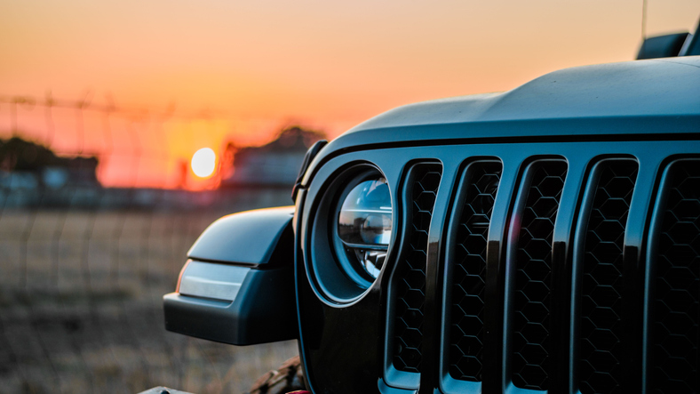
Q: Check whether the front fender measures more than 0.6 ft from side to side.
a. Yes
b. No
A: a.
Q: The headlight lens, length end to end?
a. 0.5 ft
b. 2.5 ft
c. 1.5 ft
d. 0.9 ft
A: a.
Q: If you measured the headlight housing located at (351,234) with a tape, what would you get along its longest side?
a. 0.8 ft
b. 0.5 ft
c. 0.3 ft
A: a.
